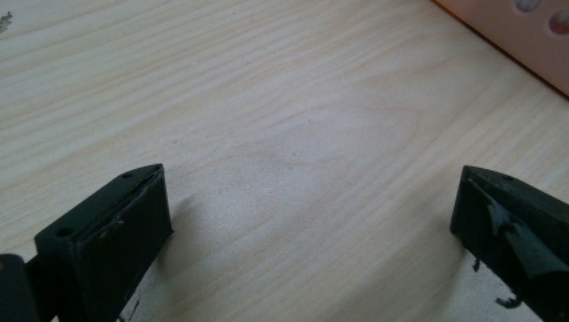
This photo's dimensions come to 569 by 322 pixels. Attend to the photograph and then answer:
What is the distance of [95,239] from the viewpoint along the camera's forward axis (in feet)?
0.189

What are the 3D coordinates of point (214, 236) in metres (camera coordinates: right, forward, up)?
(-0.024, 0.101, -0.026)

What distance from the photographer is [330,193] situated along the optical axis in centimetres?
10.8

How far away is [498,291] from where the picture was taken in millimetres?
86

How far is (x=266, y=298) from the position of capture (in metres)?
0.093

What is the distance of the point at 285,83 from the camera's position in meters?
0.130

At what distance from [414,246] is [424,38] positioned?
4.09 inches

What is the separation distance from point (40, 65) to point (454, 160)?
18.4 cm

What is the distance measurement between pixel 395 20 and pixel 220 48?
0.296ft

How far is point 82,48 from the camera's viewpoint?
0.447 feet

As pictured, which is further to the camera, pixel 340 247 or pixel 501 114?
pixel 501 114

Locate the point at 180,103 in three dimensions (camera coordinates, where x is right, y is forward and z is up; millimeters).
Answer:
(-44, 124, 24)

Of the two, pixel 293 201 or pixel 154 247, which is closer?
pixel 154 247

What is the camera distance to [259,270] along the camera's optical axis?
0.096 metres

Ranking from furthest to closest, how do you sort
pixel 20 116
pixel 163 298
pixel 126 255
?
pixel 20 116
pixel 163 298
pixel 126 255

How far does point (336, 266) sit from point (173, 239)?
56 mm

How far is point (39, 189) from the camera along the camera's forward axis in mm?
106
